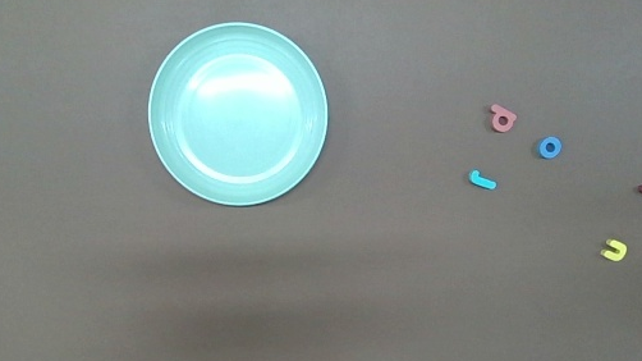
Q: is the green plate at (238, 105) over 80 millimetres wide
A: yes
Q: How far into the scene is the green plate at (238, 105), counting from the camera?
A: 56.1 centimetres
